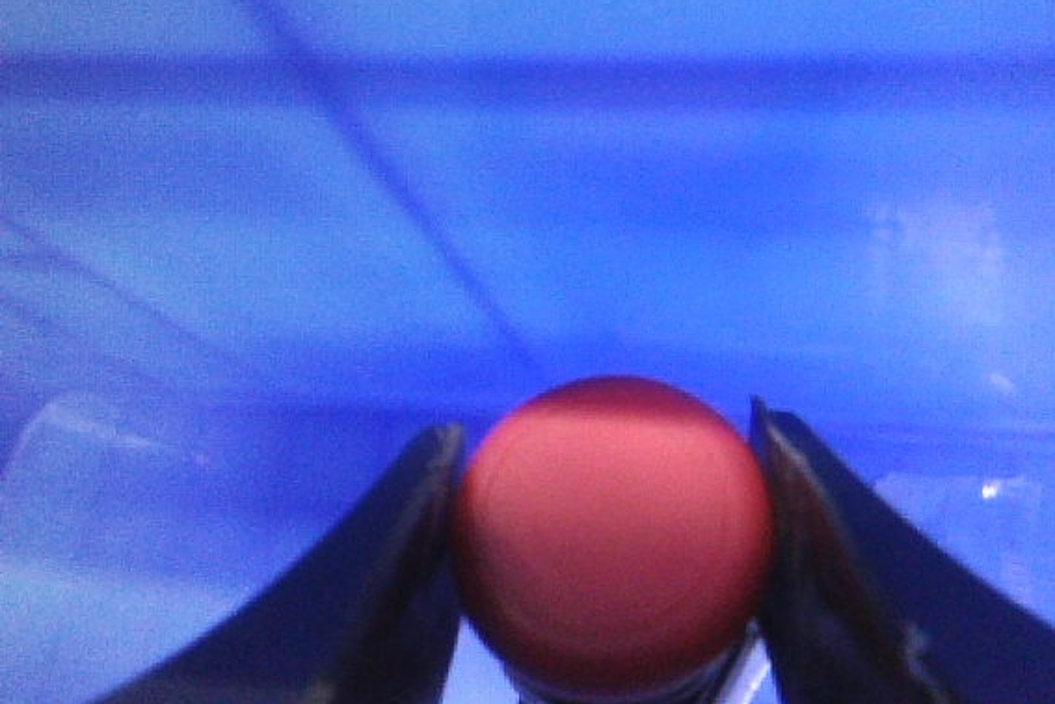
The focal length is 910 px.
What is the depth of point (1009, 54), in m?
0.081
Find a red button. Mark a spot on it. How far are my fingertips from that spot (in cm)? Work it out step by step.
Where the fingertips would meet: pixel (608, 487), depth ≈ 11.7 cm
Red button: pixel (614, 533), depth ≈ 9.9 cm
Ahead = object depth − fingertip depth = 9.9 − 11.7 = -1.8 cm
Right of the fingertips ≈ 0.1 cm
Down from the fingertips ≈ 0.0 cm
Total distance = √(ahead² + right² + down²) = √((-1.8)² + 0.1² + 0.0²) = 1.8 cm
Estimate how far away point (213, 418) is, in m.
0.204
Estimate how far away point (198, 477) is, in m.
0.198
